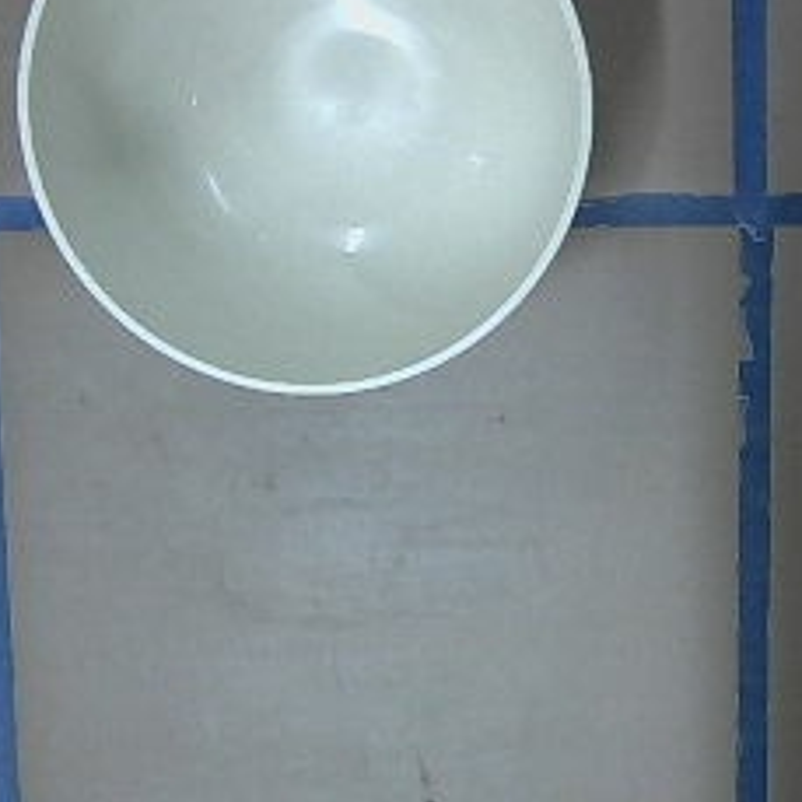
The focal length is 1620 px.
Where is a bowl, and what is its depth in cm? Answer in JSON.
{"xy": [309, 82], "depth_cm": 49.0}
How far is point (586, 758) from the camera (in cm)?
52.2
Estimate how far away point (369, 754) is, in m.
0.52
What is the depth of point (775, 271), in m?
0.50
